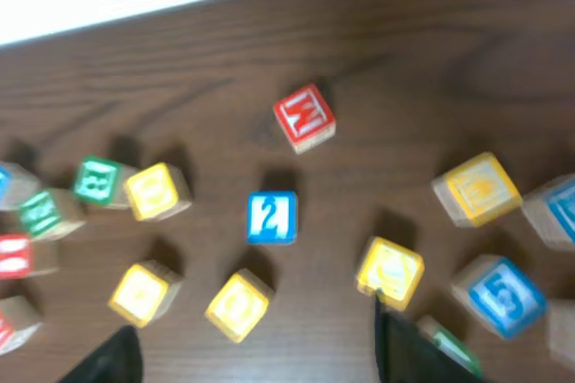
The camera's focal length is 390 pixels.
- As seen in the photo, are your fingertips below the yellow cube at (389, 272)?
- yes
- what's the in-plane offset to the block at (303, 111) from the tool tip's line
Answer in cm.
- right 3.4 centimetres, up 2.7 centimetres
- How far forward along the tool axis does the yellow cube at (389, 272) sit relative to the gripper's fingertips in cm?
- approx. 12.2 centimetres
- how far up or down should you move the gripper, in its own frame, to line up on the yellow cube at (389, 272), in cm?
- down 5.7 centimetres
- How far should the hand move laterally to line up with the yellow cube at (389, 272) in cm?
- right 8.4 centimetres
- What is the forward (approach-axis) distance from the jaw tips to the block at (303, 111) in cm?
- approx. 17.5 centimetres
